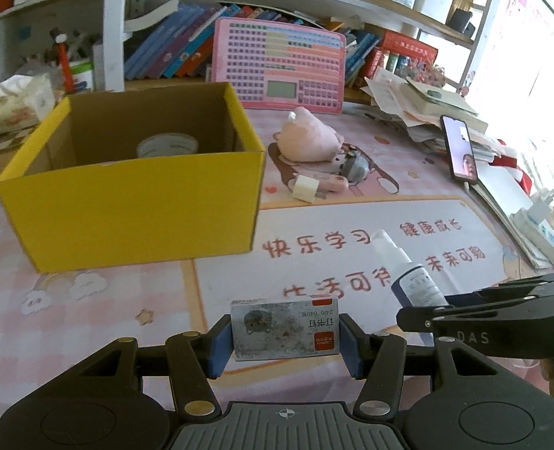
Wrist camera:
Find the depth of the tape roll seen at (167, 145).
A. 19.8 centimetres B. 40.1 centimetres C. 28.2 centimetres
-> B
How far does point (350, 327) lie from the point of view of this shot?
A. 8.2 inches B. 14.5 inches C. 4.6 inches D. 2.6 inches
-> C
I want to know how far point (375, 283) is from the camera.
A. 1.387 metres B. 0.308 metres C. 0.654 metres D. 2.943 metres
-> B
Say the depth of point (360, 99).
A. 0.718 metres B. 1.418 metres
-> A
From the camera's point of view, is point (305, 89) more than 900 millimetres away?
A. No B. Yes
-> A
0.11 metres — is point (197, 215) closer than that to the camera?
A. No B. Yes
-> A
